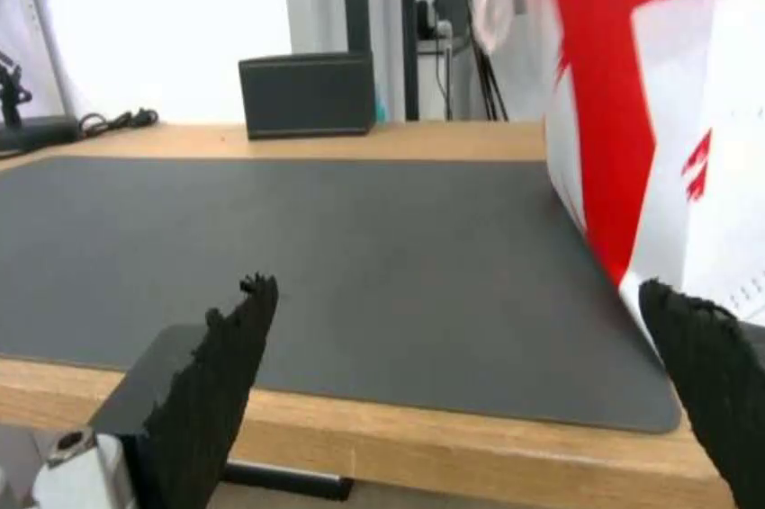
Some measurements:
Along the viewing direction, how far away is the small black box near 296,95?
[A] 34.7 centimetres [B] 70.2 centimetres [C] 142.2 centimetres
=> [B] 70.2 centimetres
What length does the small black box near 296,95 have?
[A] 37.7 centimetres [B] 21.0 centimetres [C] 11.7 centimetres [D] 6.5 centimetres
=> [B] 21.0 centimetres
